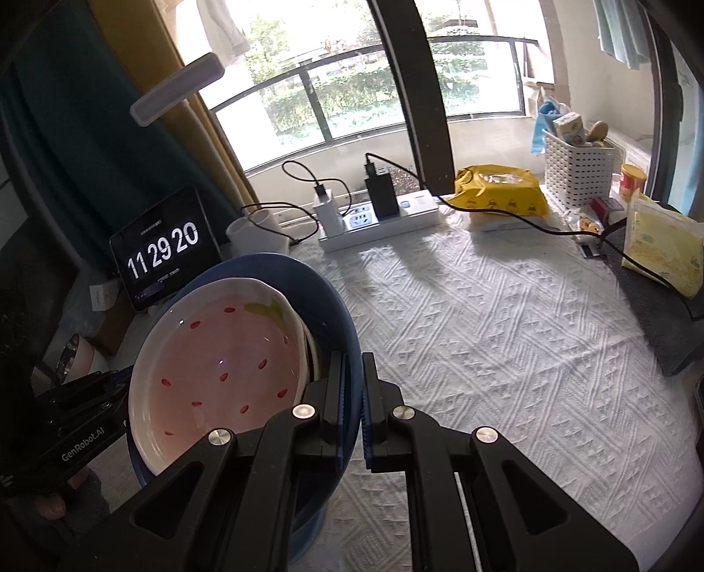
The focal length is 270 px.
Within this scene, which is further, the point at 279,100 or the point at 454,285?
the point at 279,100

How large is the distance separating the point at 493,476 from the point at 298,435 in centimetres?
5.6

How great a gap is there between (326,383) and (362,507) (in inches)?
6.15

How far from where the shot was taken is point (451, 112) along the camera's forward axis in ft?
5.005

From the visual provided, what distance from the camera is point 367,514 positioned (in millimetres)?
158

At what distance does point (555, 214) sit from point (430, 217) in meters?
0.201

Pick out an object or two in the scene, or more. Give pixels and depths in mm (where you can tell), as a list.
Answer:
- white textured cloth (483, 330): 241 mm
- blue bowl (325, 299): 132 mm
- pink dish (220, 357): 166 mm
- yellow wipes pack (501, 198): 296 mm
- yellow packet (664, 247)
- white basket (576, 176)

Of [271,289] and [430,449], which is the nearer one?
[430,449]

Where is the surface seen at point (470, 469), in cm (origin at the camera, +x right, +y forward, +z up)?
(3.6, 6.0, -5.3)

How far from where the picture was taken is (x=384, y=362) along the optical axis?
0.256 metres

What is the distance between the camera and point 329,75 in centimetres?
136.1

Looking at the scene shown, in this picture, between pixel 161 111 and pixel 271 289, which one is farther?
pixel 161 111

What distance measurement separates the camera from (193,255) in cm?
43.8

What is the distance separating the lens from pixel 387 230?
38.4 cm

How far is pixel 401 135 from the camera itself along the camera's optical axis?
162.6cm

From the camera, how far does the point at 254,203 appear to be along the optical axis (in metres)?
0.486

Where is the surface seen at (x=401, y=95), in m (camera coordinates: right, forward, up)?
(0.100, 0.408, 0.361)

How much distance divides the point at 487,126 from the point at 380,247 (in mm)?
1704
